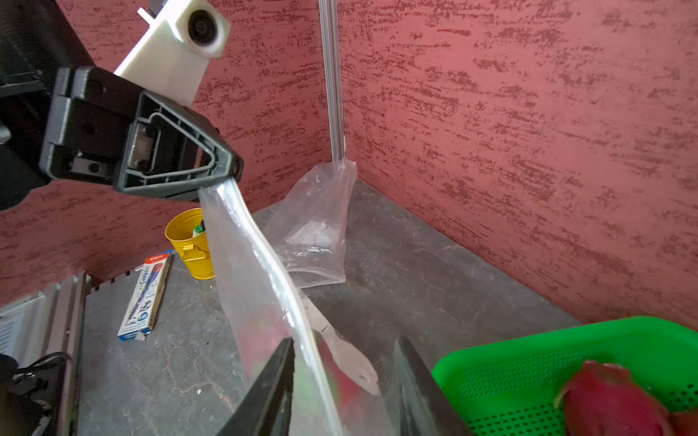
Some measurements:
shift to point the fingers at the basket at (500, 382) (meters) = right: 0.208, then down: 0.249
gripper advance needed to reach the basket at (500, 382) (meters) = 0.139
